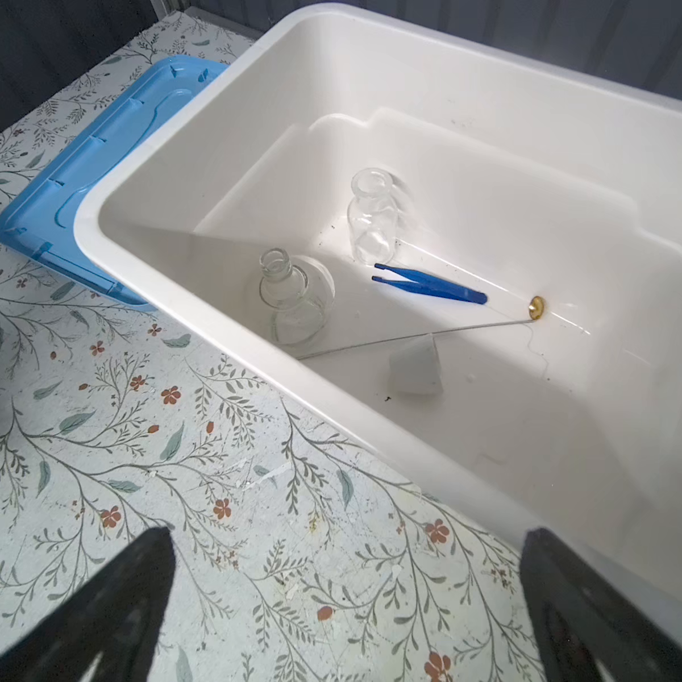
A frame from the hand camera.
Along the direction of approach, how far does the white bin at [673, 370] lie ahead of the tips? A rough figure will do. about 12 cm
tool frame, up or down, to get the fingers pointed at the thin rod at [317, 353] down
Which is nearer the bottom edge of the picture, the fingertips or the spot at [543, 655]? the spot at [543, 655]
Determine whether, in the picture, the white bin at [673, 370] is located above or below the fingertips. above
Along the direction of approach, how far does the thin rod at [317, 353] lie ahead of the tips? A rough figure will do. about 23 cm
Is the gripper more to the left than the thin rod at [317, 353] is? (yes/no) no
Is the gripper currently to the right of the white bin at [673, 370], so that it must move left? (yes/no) no
